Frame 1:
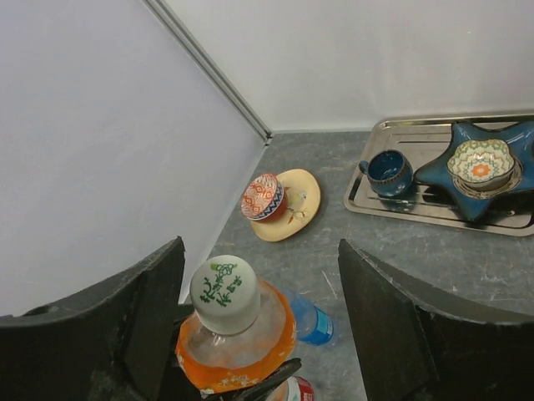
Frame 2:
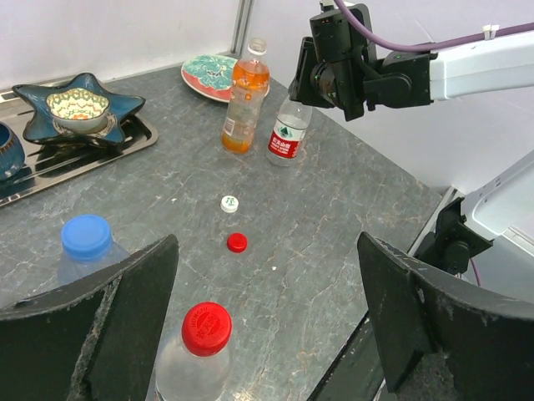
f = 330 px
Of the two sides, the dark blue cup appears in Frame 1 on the right.
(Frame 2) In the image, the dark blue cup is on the left.
